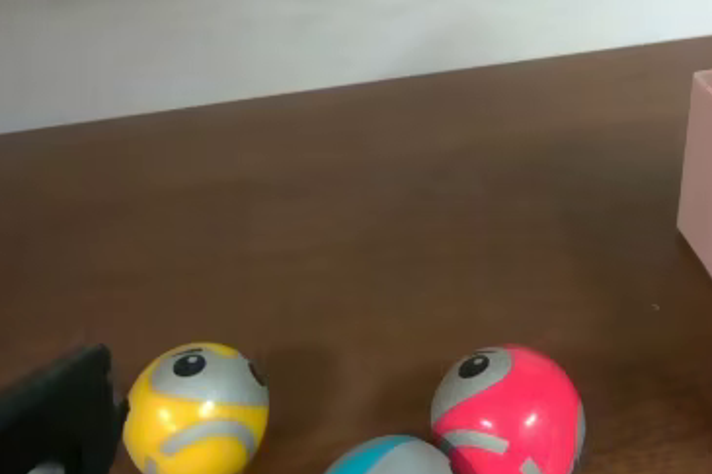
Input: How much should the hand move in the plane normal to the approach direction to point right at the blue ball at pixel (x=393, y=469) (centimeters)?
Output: It's 1.1 centimeters left and 11.0 centimeters down in the gripper's frame.
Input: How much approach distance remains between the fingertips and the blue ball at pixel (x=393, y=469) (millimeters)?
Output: Around 67 millimeters to go.
